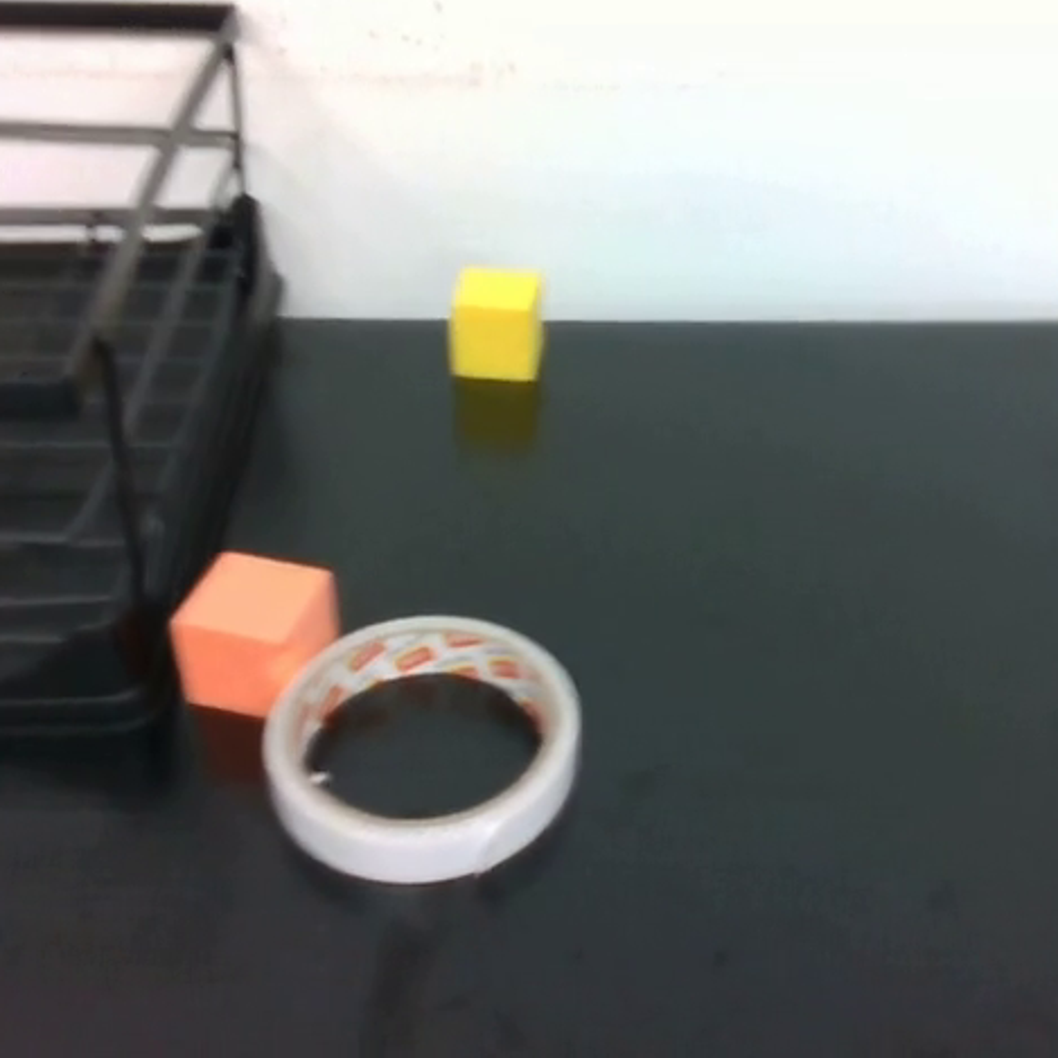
If the tape roll were pushed a little toward the left edge of the frame, would it get farther from the centre?
(A) no (B) yes
(B)
Does the yellow cube seen at (497, 330) need a smaller clear spot on the shelf than the tape roll before the robot sets it down?
(A) yes (B) no
(A)
For an observer way out past the yellow cube seen at (497, 330) and the tape roll, facing the camera, which would be the foreground object, the tape roll or the yellow cube seen at (497, 330)?
(A) the yellow cube (B) the tape roll
(A)
If both were the same real size, which would look smaller in the photo: the yellow cube seen at (497, 330) or the tape roll?
(A) the yellow cube (B) the tape roll
(A)
If a list named the yellow cube seen at (497, 330) as the bulky one and the tape roll as the compact one, would the list contain an error?
(A) no (B) yes
(B)
In an upside-down mirrored copy of this picture, flipped only top to bottom, which half holds the tape roll: right or left?
(A) left (B) right
(A)
